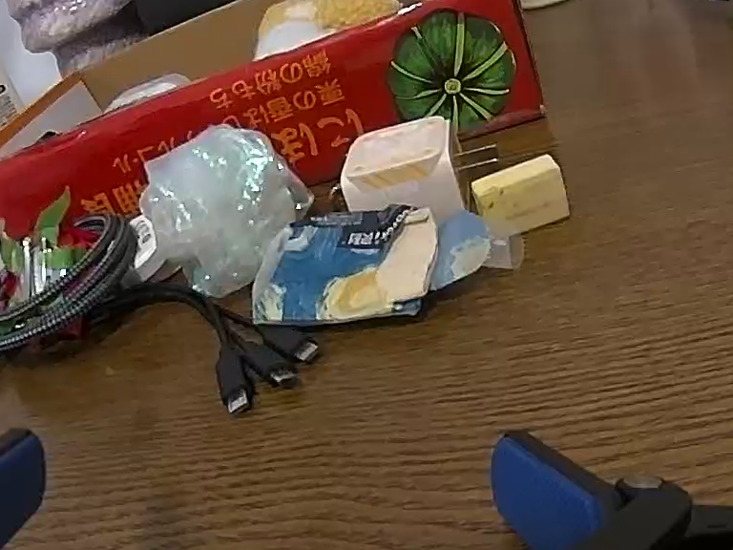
Q: What's the z-distance of the red cardboard box at [450, 56] from the camera?
A: 29.4 cm
Q: What's the z-distance of the small yellow block at [525, 195] from the camera?
A: 23.0 cm
Q: How wide do my fingers need to spread to hold the small yellow block at [525, 195]?
A: 2.3 cm
Q: Tell me how far it is between the red cardboard box at [450, 56] and the small yellow block at [525, 195].
A: 9.4 cm
